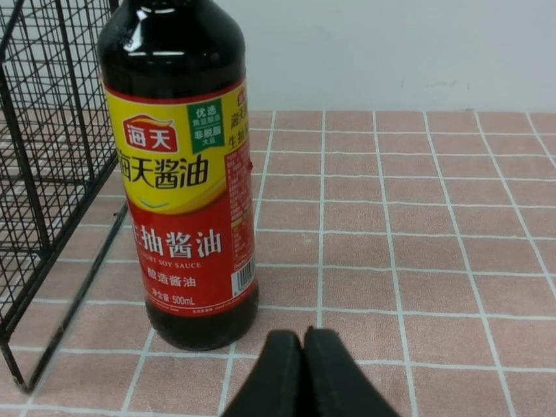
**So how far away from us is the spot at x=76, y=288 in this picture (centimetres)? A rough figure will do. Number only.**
39

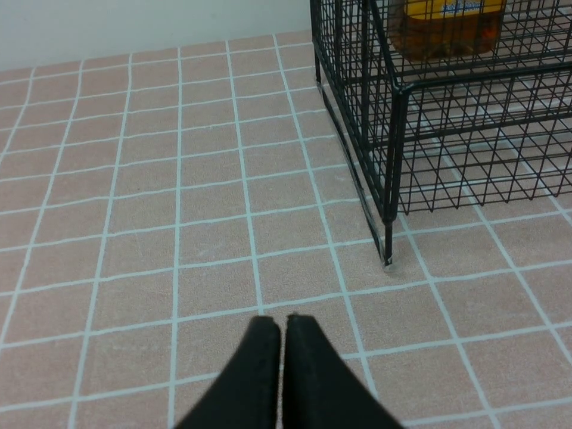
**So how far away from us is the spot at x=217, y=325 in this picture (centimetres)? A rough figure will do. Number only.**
30

